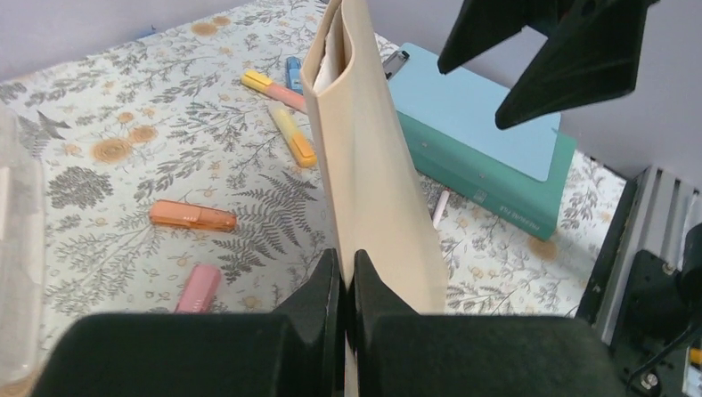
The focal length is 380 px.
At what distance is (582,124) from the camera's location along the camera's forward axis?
0.664m

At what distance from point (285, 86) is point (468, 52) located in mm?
314

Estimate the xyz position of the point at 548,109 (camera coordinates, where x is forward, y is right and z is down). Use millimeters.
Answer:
(241, 125, -56)

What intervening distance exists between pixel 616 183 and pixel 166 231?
630mm

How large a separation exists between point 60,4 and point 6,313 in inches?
15.81

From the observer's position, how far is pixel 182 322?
0.034 metres

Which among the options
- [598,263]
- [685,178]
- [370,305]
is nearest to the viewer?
[370,305]

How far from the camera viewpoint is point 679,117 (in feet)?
1.893

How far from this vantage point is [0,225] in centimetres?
28.6

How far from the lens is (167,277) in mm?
364

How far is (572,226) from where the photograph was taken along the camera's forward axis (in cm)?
50.8

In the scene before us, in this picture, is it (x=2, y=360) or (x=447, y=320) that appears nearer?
(x=447, y=320)

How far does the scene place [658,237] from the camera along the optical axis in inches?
20.61

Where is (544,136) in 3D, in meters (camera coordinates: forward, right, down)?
(0.607, 0.309, -0.099)

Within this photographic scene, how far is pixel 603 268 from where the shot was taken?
47.4 centimetres

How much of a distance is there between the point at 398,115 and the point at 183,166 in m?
0.306

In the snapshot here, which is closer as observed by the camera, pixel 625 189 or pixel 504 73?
pixel 625 189

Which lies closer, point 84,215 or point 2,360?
point 2,360

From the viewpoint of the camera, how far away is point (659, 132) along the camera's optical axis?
602mm

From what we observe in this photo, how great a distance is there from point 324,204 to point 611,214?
41.2 cm

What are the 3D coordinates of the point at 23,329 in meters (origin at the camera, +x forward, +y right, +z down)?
(0.308, -0.266, 0.107)

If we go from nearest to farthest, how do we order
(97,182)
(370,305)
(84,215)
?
(370,305), (84,215), (97,182)

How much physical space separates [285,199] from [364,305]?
370mm
